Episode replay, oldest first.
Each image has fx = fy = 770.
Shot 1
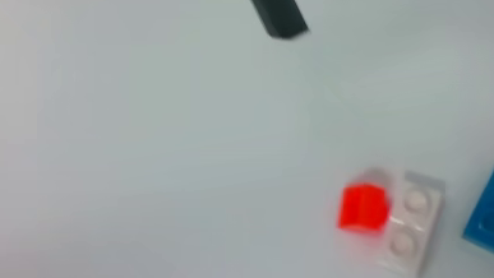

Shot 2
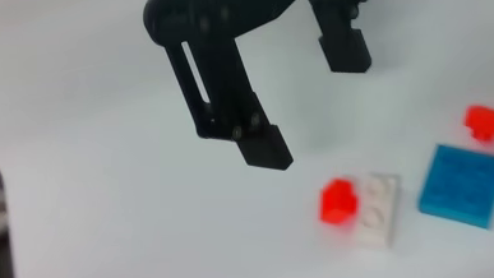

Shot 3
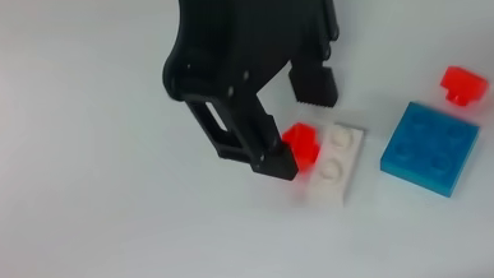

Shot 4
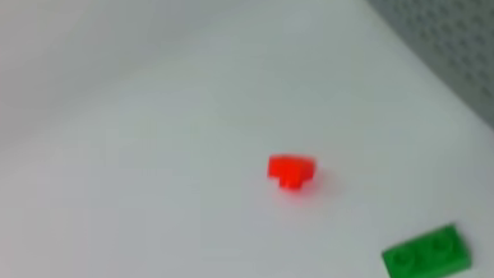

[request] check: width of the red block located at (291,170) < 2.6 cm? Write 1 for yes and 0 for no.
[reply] 1
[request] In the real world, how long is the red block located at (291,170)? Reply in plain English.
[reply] Tip to tip, the red block located at (291,170) measures about 2.0 cm.
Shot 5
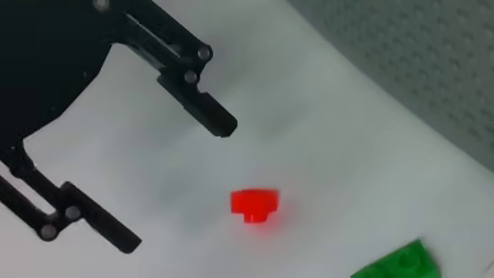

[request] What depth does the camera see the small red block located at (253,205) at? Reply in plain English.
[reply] Measured from the camera, the small red block located at (253,205) is 33.5 cm away.
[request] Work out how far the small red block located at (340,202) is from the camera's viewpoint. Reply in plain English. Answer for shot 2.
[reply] Measured from the camera, the small red block located at (340,202) is 34.2 cm away.
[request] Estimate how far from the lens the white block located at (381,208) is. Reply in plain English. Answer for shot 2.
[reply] The camera sees the white block located at (381,208) at a depth of 34.3 cm.
